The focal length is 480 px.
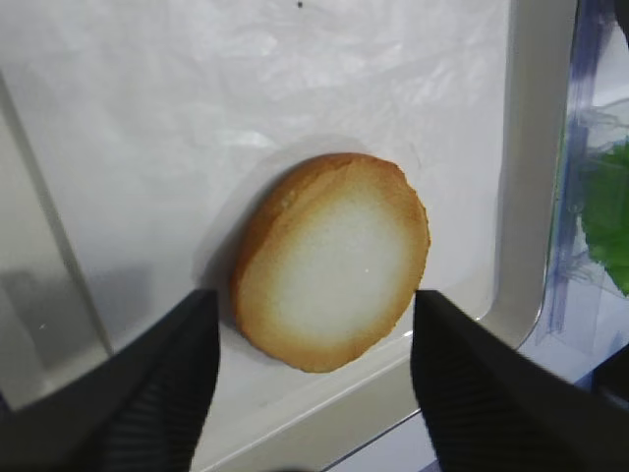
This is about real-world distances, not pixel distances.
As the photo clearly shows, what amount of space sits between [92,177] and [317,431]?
16.9 centimetres

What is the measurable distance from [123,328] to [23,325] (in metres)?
0.033

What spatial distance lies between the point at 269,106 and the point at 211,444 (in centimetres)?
15.7

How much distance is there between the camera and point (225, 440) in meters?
0.229

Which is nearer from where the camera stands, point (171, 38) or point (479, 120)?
point (171, 38)

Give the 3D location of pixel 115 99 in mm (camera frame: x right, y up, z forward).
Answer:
(-63, 36, 153)

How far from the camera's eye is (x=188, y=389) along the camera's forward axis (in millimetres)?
95

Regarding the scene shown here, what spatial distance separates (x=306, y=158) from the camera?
0.197 m

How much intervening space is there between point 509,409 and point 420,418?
0.864 ft

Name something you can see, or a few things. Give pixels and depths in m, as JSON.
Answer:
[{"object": "tray", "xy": [529, 186], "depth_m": 0.255}]

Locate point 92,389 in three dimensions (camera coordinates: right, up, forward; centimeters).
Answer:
(-3.4, -2.6, 7.3)

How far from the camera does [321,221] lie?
7.51 inches

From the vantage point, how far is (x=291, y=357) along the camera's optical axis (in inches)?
8.14

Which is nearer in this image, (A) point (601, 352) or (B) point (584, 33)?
(B) point (584, 33)

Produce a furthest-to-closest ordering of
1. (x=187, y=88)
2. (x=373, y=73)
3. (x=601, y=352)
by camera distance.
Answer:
(x=601, y=352) → (x=373, y=73) → (x=187, y=88)

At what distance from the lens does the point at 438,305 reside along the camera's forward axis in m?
0.107

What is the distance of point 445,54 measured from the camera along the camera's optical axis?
0.702ft

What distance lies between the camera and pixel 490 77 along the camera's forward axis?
23.2 centimetres
